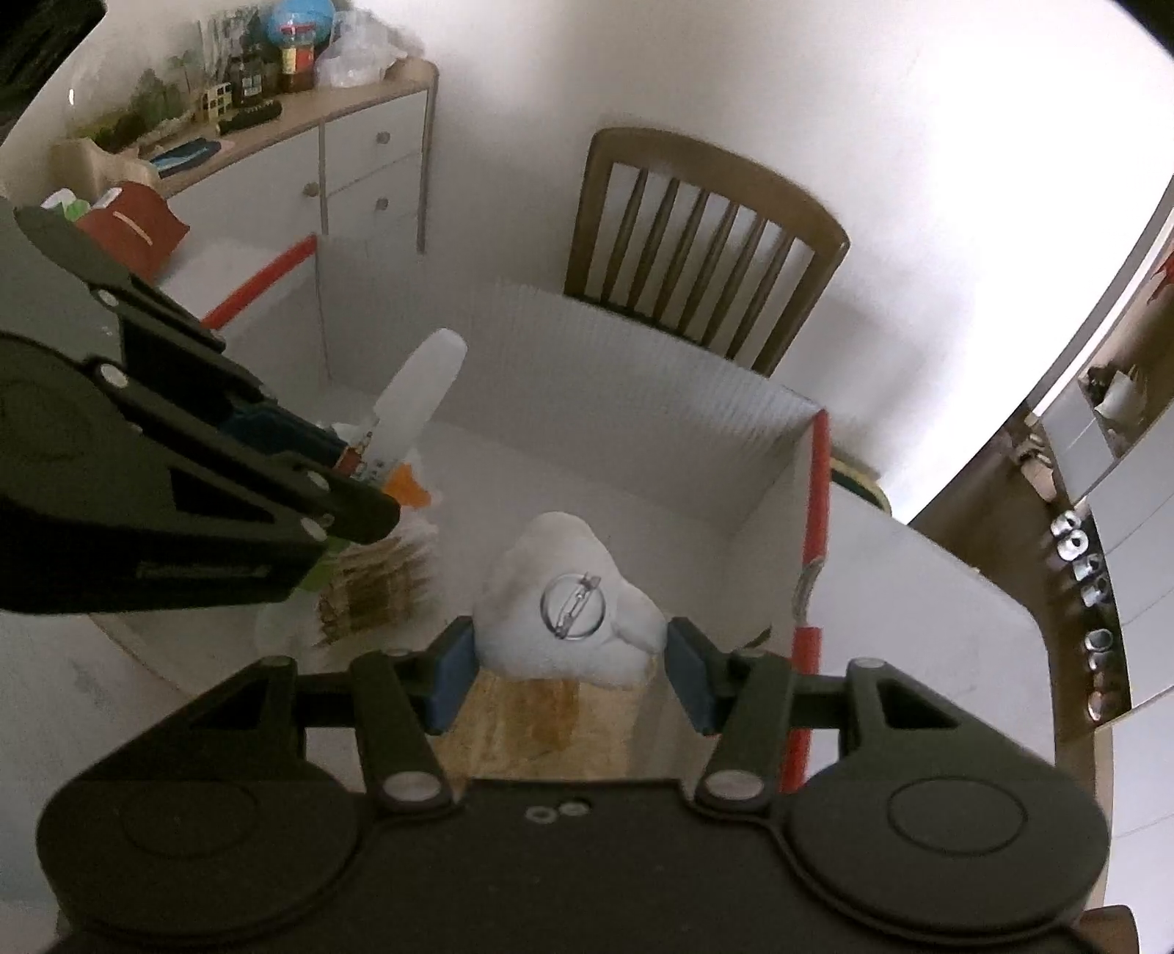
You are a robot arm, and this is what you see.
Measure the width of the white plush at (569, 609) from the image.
~4.6 centimeters

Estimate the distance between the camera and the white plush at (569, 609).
~13.5 centimeters

